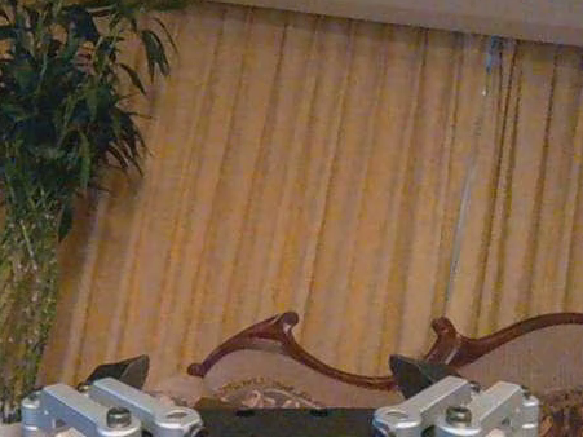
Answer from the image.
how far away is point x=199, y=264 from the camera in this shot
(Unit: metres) ~2.45 m
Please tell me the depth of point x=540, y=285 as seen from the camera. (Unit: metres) ~2.44 m
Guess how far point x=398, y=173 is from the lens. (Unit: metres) ~2.49 m
